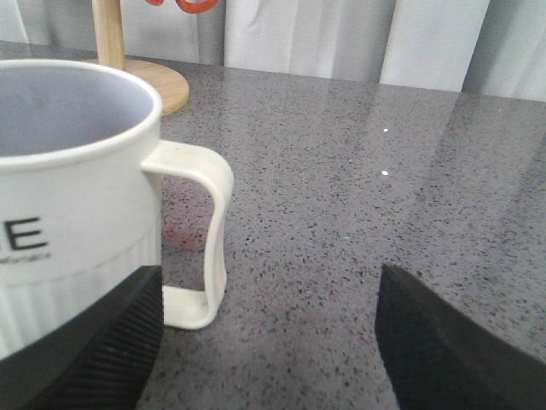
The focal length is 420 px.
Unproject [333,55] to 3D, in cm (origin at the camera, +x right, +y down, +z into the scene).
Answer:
(7.3, -16.0, 48.7)

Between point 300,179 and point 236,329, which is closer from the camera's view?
point 236,329

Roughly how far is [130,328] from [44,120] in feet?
0.39

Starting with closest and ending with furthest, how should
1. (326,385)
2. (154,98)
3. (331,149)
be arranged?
(154,98) → (326,385) → (331,149)

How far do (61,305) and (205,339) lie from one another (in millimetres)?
66

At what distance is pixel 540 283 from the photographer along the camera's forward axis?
0.759 ft

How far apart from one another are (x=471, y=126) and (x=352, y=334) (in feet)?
0.99

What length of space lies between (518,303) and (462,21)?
33.9 centimetres

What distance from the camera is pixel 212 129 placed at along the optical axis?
35.2cm

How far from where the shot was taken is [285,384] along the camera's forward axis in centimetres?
16.7

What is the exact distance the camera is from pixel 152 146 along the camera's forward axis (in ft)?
0.44

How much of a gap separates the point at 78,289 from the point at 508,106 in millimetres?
486

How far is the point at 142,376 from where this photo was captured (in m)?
0.10

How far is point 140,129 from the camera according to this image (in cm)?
12.6

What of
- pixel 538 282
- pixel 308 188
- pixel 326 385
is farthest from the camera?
pixel 308 188

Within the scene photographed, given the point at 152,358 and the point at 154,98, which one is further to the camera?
the point at 154,98

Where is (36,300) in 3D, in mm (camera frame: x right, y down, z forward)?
(-72, 32, 130)

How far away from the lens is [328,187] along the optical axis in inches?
11.51

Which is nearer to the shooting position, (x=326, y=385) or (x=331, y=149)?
(x=326, y=385)

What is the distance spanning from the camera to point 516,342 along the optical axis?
196mm

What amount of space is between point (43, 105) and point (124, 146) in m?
0.07

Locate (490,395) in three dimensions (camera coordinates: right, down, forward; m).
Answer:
(0.032, 0.029, 0.063)

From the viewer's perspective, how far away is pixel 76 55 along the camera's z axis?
0.47 m
